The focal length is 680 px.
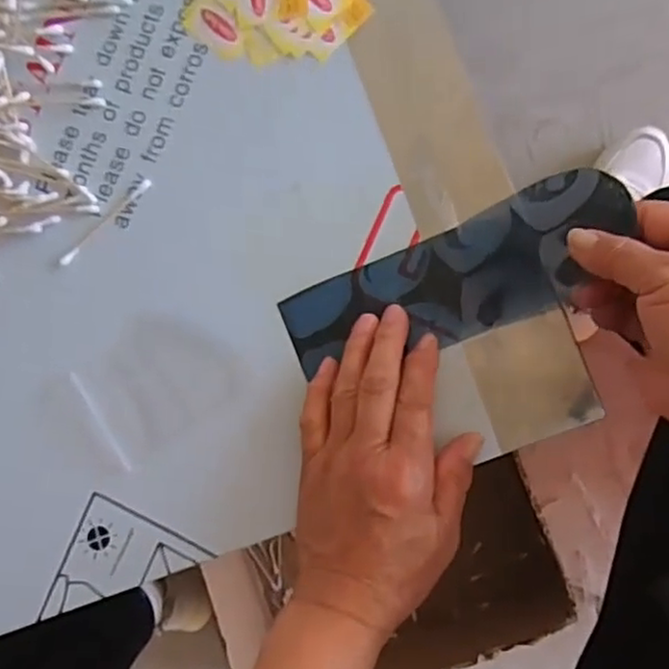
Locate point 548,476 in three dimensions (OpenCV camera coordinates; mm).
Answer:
(249, 166, 775)

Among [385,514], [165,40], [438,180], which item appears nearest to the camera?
[385,514]

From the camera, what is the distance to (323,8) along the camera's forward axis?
1.326 ft

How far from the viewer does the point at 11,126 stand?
43.0cm

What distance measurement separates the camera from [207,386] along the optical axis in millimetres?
399

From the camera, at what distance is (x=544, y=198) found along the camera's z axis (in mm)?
349

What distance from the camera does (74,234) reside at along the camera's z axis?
1.387 ft

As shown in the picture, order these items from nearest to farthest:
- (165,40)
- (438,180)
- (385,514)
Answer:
1. (385,514)
2. (438,180)
3. (165,40)

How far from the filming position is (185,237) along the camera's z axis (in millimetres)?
415

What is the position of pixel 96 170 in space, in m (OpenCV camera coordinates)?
(-0.142, -0.098, 0.426)

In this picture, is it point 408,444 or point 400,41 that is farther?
point 400,41

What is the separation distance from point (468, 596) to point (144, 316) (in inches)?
20.72

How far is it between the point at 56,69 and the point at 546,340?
1.102 ft

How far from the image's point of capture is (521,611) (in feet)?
2.448

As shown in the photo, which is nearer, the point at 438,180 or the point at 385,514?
the point at 385,514

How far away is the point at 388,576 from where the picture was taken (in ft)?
1.051

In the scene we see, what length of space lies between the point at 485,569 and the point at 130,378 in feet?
1.677

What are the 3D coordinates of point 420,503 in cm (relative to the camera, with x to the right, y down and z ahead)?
(4.1, 8.2, 32.4)

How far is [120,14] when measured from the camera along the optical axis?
0.433 metres

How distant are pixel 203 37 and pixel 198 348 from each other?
186 mm

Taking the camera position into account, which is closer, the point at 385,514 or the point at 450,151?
the point at 385,514

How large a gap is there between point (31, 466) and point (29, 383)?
0.050 meters

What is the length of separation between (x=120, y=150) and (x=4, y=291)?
109 millimetres
